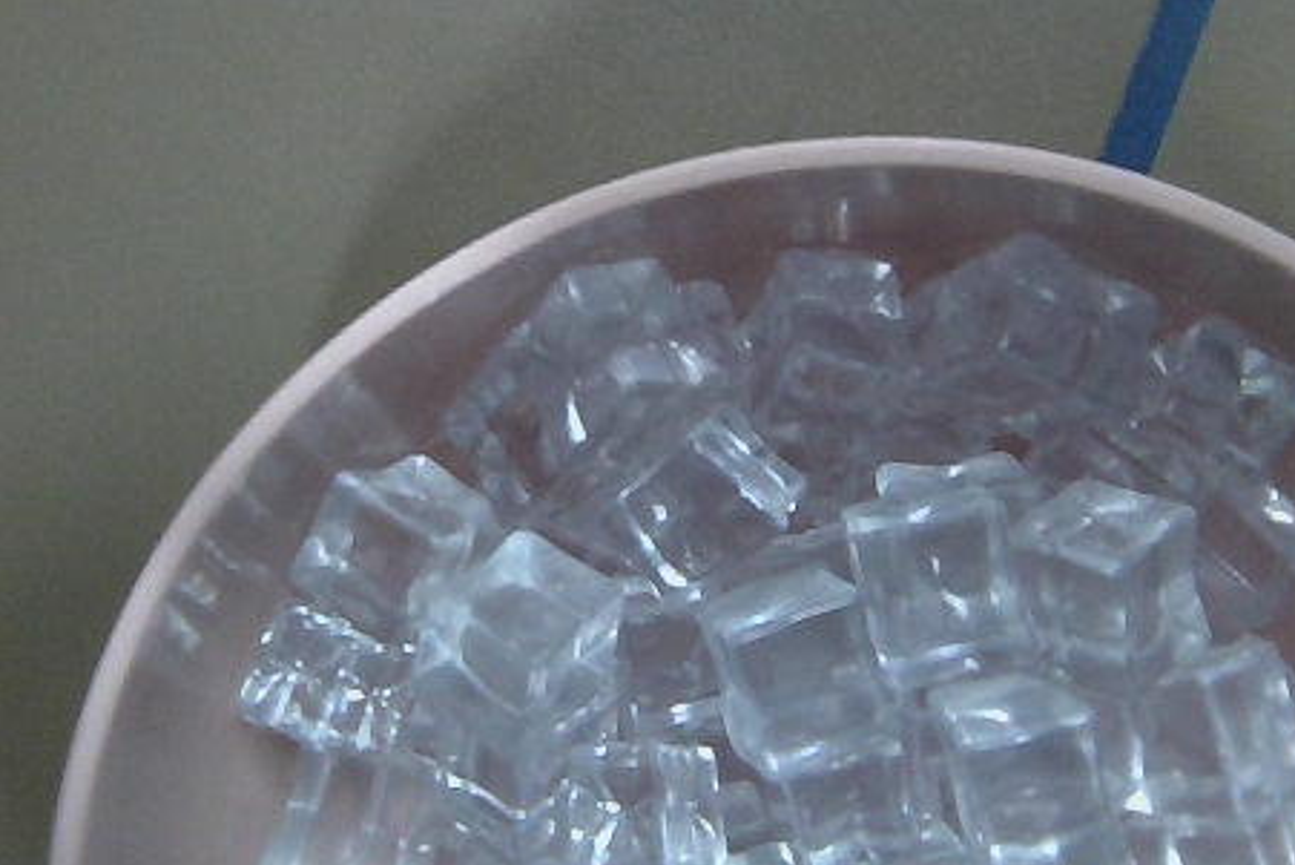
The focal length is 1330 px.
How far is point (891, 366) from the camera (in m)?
0.201
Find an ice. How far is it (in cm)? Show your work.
Position in the image: (400, 527)
Edge pixels: (339, 614), (442, 469)
Size in pixels = sqrt((442 - 339)**2 + (614 - 469)**2) = 178 px
Real size ~ 2.6 cm
Distance from the camera = focal length * real size / size in pixels = 1330 * 2.6 / 178 = 19.4 cm
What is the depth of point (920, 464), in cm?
20.4
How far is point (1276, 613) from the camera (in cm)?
20.2
